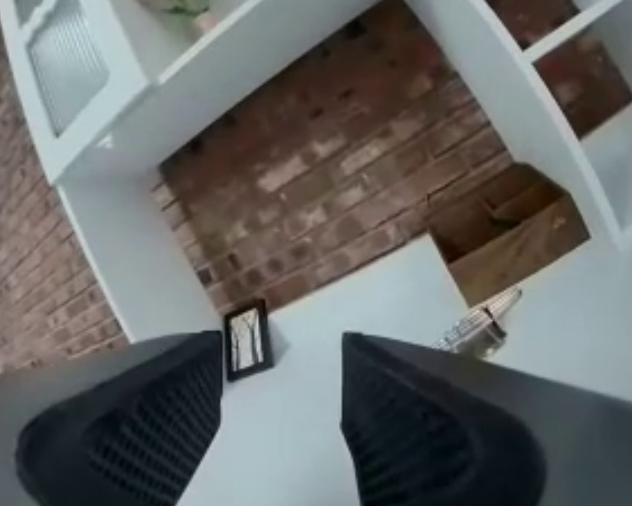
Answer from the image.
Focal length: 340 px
Question: Need depth of pixel (x=259, y=133) from the camera. A rough figure will do.
Answer: Around 719 millimetres.

Question: What is the depth value of pixel (x=313, y=459)? A rough figure will do.
Answer: Approximately 527 millimetres.

Question: Give me the depth of pixel (x=576, y=50). A rough figure will do.
Answer: 522 millimetres.

Question: Check whether the distance from the camera to pixel (x=401, y=37) exceeds 1000 millimetres. (Y/N)
Answer: N

Question: How far does the camera sit from pixel (x=250, y=383)? A rough figure will do.
Answer: Its depth is about 686 millimetres.

Question: What's the depth of pixel (x=372, y=93) in this frame? A rough figure will do.
Answer: I'd say 643 millimetres.

Question: How far back from the lens is pixel (x=277, y=104)? A rough figure will do.
Answer: Around 691 millimetres.

Question: If you measured straight from pixel (x=277, y=104) to pixel (x=576, y=50) with a ruler, what would you get? A rough figure will do.
Answer: About 644 millimetres.

